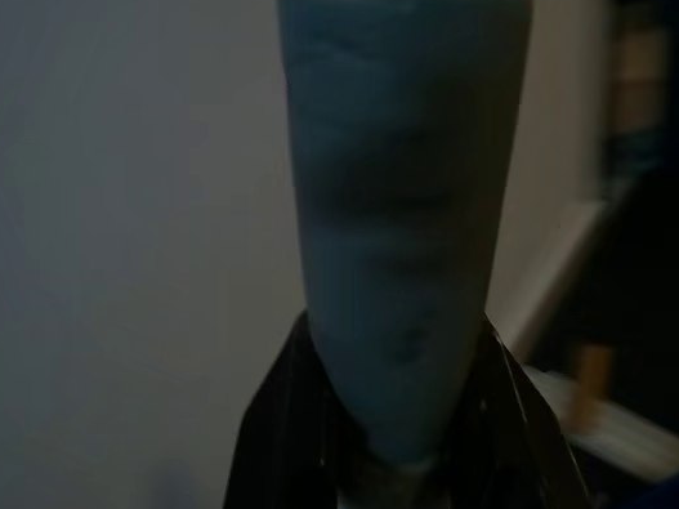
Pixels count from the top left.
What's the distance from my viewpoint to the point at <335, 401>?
6.9 cm
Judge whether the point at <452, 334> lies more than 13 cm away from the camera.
no
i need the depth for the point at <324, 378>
6.9 cm
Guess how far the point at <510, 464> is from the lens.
6.2 cm
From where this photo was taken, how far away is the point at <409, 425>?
6.9 cm
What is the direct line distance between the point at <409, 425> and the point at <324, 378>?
1.3 cm
